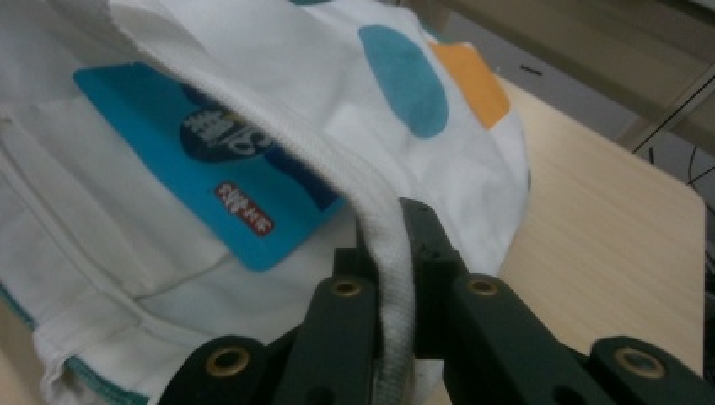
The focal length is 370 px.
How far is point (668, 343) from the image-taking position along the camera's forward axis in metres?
0.269

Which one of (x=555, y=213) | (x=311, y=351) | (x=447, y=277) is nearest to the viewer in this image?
(x=311, y=351)

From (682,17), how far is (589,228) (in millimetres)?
1394

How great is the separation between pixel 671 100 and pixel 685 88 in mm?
53

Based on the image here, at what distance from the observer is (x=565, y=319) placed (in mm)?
258

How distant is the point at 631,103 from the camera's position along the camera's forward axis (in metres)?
1.431

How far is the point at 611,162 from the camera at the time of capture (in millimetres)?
422

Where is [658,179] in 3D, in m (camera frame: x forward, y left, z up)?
(0.426, -0.353, 0.026)

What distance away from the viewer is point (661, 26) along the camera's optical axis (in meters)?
1.256

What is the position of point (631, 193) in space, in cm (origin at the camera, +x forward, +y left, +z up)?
(39.2, -29.6, 1.0)

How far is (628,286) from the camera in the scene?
298 mm

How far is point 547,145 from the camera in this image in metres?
0.409

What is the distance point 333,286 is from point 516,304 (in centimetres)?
3.4

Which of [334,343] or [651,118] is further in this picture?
[651,118]

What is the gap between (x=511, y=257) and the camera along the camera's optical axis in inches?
11.18

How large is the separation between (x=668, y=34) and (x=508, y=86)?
1244mm

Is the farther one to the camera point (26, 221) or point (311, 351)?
point (26, 221)
